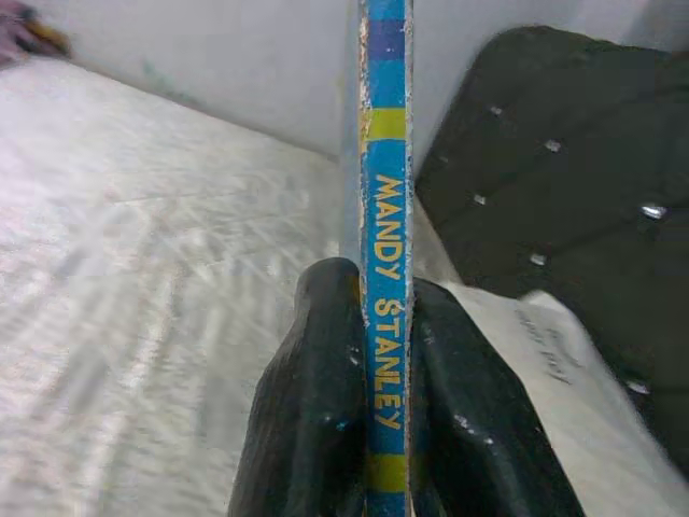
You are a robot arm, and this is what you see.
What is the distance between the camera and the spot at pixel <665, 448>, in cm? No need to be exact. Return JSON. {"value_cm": 53}
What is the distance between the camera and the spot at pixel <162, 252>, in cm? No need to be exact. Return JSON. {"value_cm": 70}
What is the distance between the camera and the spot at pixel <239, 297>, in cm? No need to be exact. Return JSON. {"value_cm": 69}
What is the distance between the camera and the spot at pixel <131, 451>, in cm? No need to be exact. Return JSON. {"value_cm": 44}
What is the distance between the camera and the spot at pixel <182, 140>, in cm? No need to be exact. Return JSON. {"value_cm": 107}
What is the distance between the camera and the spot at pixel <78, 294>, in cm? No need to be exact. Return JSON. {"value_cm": 56}
